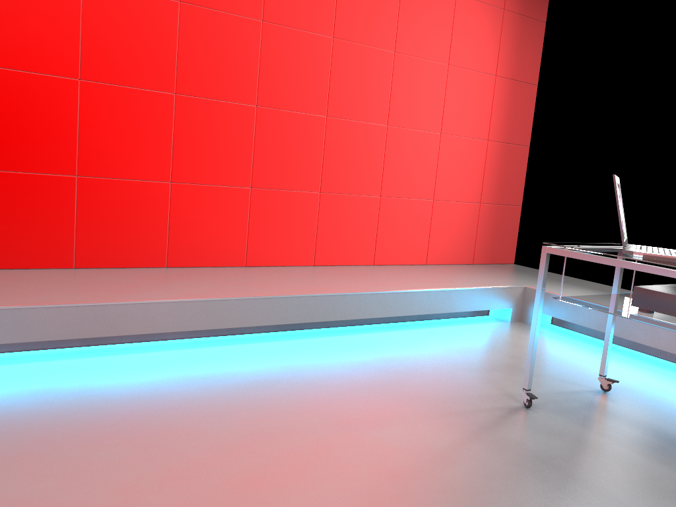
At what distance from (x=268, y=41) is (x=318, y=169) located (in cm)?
85

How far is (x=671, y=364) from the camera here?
3.28m

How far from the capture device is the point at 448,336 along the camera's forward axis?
345 cm

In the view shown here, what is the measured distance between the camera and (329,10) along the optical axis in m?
3.73

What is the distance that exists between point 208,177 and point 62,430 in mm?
1912

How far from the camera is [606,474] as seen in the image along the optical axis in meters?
1.91

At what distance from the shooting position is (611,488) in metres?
1.82

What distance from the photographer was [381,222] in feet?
13.9

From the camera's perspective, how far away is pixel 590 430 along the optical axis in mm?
2252

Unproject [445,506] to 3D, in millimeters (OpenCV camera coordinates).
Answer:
(302, 706, 1638)

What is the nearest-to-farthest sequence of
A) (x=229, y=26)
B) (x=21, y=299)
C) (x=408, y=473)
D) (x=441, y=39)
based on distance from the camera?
(x=408, y=473), (x=21, y=299), (x=229, y=26), (x=441, y=39)

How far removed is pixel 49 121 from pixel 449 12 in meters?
2.81

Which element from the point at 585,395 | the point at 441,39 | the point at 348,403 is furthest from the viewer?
the point at 441,39

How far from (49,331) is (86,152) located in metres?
1.11

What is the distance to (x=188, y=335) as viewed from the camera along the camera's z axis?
2.96 metres

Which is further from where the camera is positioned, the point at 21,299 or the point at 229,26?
the point at 229,26

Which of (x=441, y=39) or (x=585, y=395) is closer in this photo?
(x=585, y=395)

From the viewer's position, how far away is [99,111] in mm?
3118

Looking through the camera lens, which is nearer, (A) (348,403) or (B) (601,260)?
(B) (601,260)

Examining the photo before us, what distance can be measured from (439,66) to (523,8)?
983 mm

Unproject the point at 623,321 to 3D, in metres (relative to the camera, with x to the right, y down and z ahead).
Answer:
(1.64, 0.39, 3.36)

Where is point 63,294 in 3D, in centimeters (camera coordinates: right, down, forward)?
(-122, 18, 260)

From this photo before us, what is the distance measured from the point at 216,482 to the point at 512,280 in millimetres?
2994
